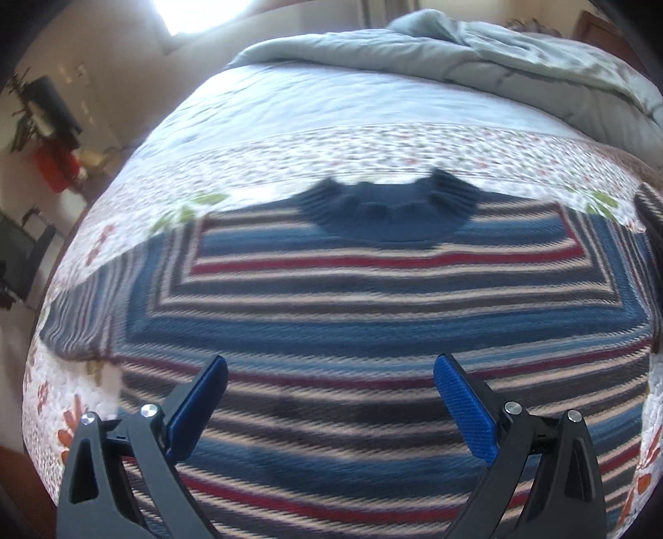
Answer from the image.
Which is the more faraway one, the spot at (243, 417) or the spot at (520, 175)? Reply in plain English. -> The spot at (520, 175), by depth.
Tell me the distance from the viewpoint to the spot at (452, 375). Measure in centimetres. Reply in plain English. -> Depth: 9.6 centimeters.
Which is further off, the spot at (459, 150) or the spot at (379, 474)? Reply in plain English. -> The spot at (459, 150) is more distant.
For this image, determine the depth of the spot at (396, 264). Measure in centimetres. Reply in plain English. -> 20.2 centimeters, roughly.
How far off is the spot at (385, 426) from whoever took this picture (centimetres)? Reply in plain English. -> About 14.2 centimeters from the camera.
